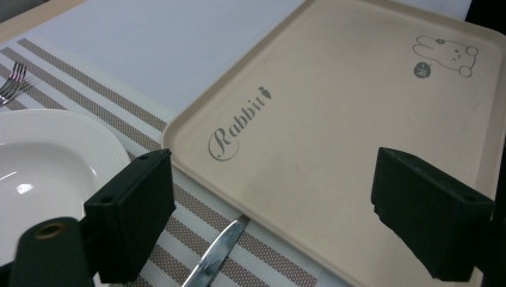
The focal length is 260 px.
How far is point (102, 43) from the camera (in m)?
0.341
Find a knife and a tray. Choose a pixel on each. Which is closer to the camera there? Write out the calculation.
Knife: pixel (203, 275), depth ~ 18.5 cm
Tray: pixel (372, 74), depth ~ 30.4 cm
Compare the depths: 18.5 < 30.4
Closer: knife
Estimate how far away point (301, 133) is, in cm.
25.3
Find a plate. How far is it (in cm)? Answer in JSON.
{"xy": [63, 156], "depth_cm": 21.7}
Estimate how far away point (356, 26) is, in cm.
35.9
